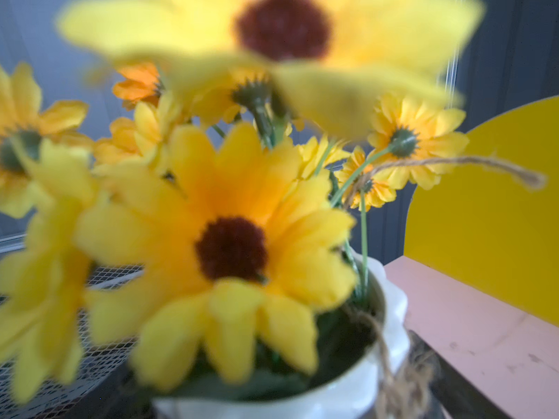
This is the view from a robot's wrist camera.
point (531, 293) depth estimate (mm) = 165
further back: point (518, 366) or point (429, 300) = point (429, 300)
est. distance point (22, 86) to point (429, 300) (mm) = 264
closer: point (513, 239) or point (537, 80) = point (513, 239)
